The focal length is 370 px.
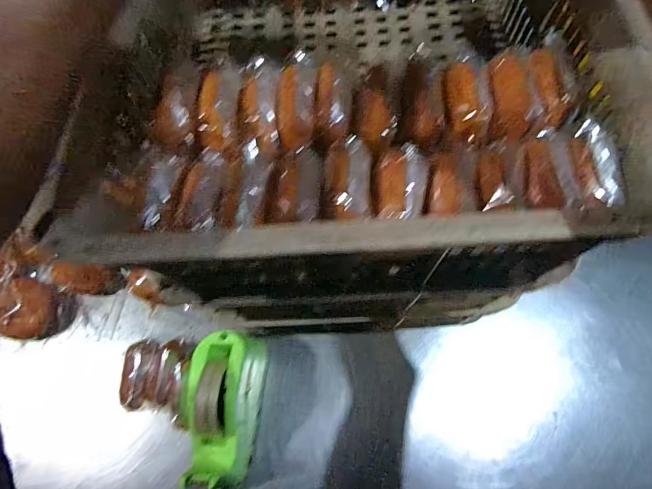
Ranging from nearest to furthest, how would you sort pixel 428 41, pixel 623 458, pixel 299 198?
pixel 299 198
pixel 428 41
pixel 623 458

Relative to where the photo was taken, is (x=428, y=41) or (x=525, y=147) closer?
(x=525, y=147)

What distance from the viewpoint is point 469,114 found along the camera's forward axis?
301 mm

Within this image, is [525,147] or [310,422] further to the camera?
[310,422]

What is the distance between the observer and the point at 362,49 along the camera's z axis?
453 mm

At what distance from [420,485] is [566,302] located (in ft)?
1.211

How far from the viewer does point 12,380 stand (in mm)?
594

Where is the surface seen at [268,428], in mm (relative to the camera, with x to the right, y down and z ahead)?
(-84, 271, 551)

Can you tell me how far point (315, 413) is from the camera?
560 millimetres

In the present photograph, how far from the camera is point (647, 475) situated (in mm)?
483

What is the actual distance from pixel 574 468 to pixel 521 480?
0.255 feet

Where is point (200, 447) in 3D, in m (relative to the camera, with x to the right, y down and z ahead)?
(-0.160, 0.262, 0.484)

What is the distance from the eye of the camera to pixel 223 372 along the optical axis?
478 millimetres

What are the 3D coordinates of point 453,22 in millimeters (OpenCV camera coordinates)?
(163, -282, 457)

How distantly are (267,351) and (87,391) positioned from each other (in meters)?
0.301

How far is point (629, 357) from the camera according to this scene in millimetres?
528

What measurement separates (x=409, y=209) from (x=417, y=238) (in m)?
0.064

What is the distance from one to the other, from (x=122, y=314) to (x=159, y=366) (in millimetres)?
183

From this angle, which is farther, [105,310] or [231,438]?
[105,310]

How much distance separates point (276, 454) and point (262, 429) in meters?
0.038

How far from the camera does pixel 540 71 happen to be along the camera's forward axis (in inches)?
12.16

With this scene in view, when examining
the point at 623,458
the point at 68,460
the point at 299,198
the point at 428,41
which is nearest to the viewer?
the point at 299,198

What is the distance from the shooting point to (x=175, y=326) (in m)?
0.615
